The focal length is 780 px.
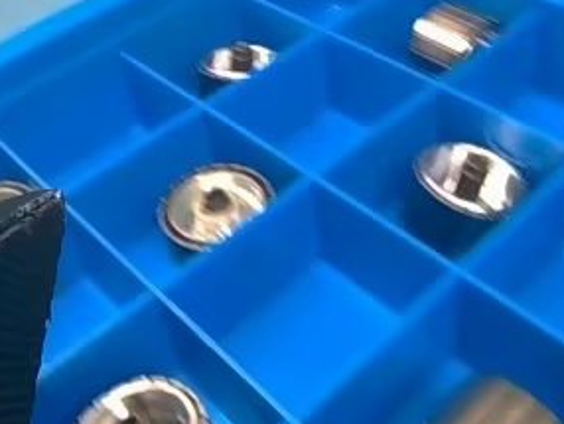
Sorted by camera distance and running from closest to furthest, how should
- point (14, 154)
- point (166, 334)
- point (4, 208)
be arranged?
point (4, 208) → point (166, 334) → point (14, 154)

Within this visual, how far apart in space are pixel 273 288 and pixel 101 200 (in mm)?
59

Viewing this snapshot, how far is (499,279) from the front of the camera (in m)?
0.216

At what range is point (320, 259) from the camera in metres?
0.248

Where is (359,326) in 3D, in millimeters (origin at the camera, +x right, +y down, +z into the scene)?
(22, 33, 234)

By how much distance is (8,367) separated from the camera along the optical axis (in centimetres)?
8.2

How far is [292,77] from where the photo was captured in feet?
0.888

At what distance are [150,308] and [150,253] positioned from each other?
0.051m

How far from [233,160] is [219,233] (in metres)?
0.030

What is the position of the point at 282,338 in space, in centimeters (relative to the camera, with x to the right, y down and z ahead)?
(0.0, 3.7, 23.5)

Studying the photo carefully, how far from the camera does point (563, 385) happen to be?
0.193 metres

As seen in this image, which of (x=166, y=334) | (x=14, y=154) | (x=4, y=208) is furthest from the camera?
(x=14, y=154)

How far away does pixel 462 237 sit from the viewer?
0.232 metres

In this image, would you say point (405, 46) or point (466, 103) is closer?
point (466, 103)

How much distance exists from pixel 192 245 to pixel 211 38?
3.93 inches

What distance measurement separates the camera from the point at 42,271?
0.308ft

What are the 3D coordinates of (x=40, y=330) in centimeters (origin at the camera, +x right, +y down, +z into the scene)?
(-2.9, 1.4, 9.4)

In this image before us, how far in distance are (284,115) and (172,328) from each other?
0.099 metres

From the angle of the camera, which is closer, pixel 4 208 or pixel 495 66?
pixel 4 208

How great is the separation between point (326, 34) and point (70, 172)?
0.341 feet

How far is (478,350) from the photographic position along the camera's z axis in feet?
0.686

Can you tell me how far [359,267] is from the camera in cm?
23.6
